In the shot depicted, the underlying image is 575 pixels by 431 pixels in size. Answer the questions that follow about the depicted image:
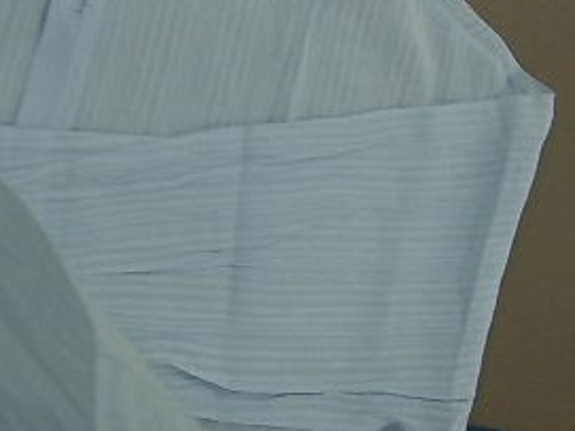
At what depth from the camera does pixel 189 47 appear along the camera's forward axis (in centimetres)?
46.4

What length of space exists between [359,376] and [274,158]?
0.402 ft

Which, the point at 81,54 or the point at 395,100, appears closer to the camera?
the point at 81,54

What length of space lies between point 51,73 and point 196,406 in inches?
6.72

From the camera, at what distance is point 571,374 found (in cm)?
59.2

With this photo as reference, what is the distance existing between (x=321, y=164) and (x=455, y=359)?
130 mm

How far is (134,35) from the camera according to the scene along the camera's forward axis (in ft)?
1.48

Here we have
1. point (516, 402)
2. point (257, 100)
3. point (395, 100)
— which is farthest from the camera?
point (516, 402)

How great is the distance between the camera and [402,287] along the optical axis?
52.7 centimetres

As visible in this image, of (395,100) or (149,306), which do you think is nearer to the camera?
(149,306)

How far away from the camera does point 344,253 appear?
20.20 inches

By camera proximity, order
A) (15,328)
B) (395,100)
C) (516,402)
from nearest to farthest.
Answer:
(15,328) < (395,100) < (516,402)

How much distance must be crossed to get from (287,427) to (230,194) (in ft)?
0.40

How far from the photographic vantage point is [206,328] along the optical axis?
47.5cm

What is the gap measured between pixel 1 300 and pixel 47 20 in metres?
0.23

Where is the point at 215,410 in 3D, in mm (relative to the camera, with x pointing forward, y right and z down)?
(479, -35, 94)

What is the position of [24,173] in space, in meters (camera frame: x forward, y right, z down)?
(0.429, -0.116, -0.019)

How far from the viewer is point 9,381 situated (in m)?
0.23

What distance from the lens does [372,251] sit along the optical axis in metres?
0.52

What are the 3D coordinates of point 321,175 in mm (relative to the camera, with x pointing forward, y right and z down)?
(502, 17, -21)

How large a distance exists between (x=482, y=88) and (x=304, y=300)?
0.515 feet

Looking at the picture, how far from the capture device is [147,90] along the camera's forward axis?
455 millimetres
